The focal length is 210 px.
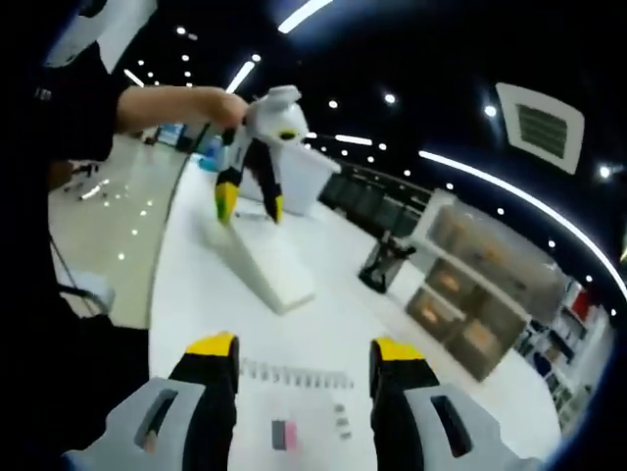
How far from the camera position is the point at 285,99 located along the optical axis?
0.217 metres

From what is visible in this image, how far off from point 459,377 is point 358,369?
0.723 feet

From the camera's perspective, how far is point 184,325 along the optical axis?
13.8 cm

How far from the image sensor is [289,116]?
231mm

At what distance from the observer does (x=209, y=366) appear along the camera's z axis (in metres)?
0.067

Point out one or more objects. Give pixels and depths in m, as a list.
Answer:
- pen holder (382, 265): 0.426 m
- scale (271, 272): 0.236 m

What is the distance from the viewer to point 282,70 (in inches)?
122.67

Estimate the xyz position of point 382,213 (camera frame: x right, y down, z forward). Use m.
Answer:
(2.080, -0.804, 5.436)

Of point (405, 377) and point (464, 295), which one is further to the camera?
point (464, 295)

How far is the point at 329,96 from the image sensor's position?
3.547 metres

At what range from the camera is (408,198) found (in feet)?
16.575

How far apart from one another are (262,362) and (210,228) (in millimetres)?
257

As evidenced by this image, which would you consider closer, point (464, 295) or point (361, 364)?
point (361, 364)

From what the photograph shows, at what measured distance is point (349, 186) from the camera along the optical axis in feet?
19.238

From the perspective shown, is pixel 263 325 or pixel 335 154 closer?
pixel 263 325

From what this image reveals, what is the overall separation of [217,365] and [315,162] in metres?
0.719

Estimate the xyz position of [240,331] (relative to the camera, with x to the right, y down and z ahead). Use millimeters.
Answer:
(-59, 79, 167)

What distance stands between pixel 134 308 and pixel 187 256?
1223 millimetres
